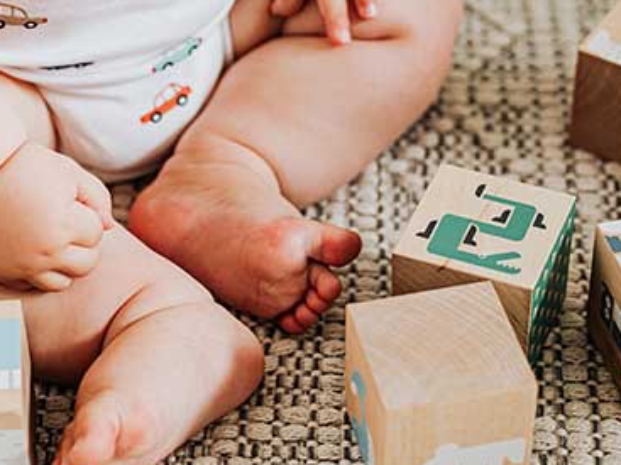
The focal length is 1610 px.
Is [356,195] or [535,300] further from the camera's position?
[356,195]

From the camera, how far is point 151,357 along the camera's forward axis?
80 centimetres

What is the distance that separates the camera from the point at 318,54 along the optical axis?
978 mm

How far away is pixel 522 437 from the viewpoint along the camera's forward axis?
2.57ft

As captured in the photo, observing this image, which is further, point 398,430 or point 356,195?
point 356,195

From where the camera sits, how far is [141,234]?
0.93 metres

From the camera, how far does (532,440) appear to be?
80cm

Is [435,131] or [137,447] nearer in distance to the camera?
[137,447]

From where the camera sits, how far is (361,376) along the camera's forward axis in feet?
2.60

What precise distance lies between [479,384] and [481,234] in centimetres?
12

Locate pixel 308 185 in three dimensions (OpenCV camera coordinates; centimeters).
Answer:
(0, -3, 97)

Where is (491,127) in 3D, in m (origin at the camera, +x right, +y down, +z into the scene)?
(0.12, -0.07, 1.04)

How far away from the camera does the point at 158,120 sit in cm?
96

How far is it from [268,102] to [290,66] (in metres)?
0.03

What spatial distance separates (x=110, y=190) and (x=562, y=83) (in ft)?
1.01

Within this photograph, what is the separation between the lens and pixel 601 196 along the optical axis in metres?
0.99

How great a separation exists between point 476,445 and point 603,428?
10 centimetres

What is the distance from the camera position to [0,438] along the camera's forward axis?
0.76 metres

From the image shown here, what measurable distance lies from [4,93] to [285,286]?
194 mm

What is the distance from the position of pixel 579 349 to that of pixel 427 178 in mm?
170

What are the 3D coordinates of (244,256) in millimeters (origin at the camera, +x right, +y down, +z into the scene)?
(-36, 13, 886)
